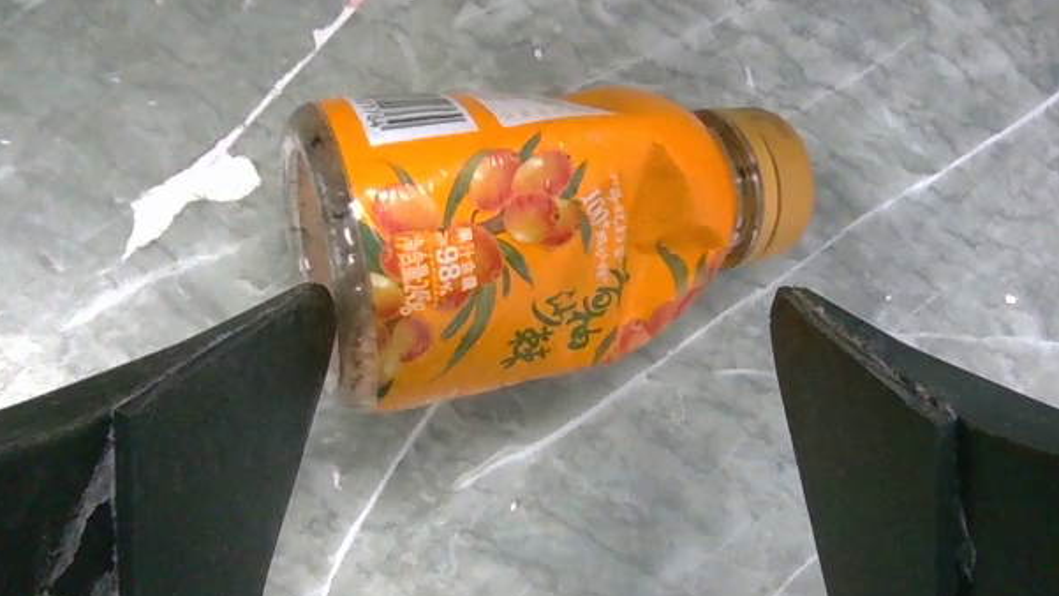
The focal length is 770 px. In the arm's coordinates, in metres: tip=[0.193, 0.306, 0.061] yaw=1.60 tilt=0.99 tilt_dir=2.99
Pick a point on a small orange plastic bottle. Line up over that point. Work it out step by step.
Small orange plastic bottle: at (525, 238)
Going straight down, the gripper lands at: (551, 304)
Offset right in the image ≈ -0.006 m
Offset up in the image ≈ 0.012 m
Image right, in the arm's axes = (cos(yaw), sin(yaw)) = (cos(1.60), sin(1.60)) = (-0.029, 1.000)
Image up, in the arm's axes = (-sin(yaw), cos(yaw)) = (-1.000, -0.029)
Move = offset right × image right + offset up × image up = -0.006 × (-0.029, 1.000) + 0.012 × (-1.000, -0.029) = (-0.012, -0.006) m
Target = tip + move = (0.193, 0.306) + (-0.012, -0.006) = (0.181, 0.300) m
Distance to move = √((-0.012)² + (-0.006)²) = 0.013 m
Lined up to begin with (within 0.02 m)? 0.013 < 0.02, so yes
